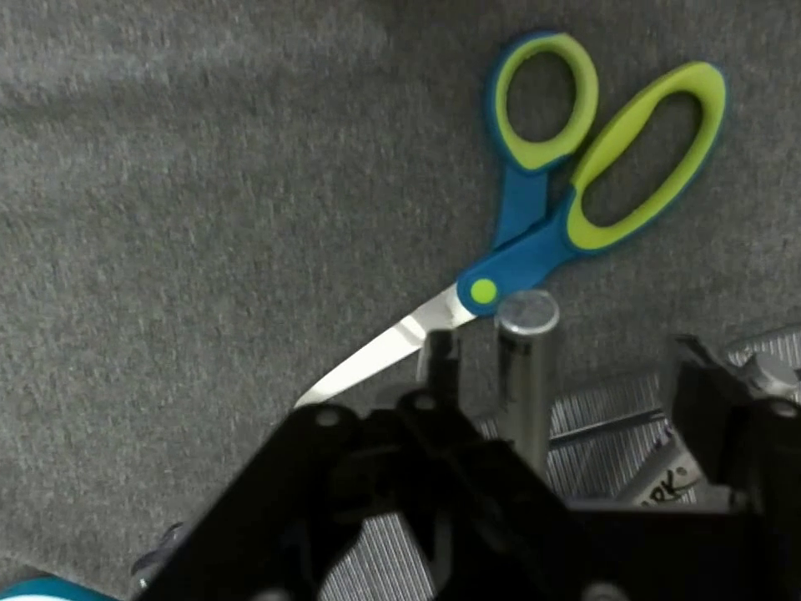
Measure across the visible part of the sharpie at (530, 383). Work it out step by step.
True size ≈ 1.4 cm
Edges: (498, 381), (552, 385)
Size in the image = √((552 − 498)² + (385 − 381)²) = 54 px
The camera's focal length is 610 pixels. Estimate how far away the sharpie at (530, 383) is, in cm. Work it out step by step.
Distance from the camera = focal length × true size ÷ size in the image = 610 × 1.4 ÷ 54 = 15.8 cm
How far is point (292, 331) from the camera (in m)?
0.25
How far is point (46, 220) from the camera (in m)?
0.24
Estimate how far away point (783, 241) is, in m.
0.25
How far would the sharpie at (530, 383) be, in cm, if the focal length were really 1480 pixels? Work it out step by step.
Distance from the camera = focal length × true size ÷ size in the image = 1480 × 1.4 ÷ 54 = 38.4 cm
